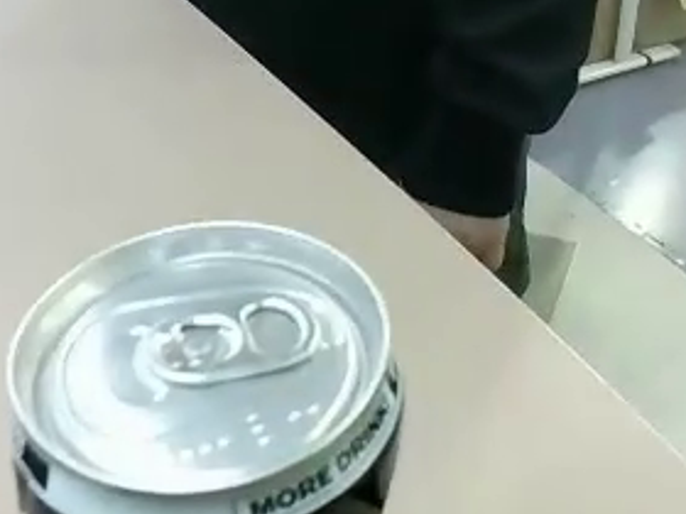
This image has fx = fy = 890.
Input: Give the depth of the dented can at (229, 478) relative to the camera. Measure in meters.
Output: 0.106 meters
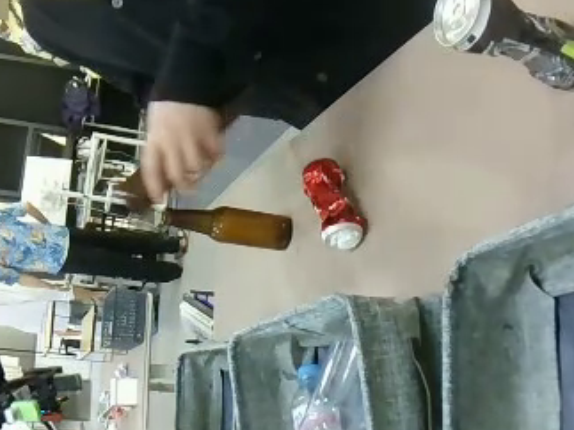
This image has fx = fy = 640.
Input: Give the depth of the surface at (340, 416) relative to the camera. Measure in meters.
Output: 0.724 meters
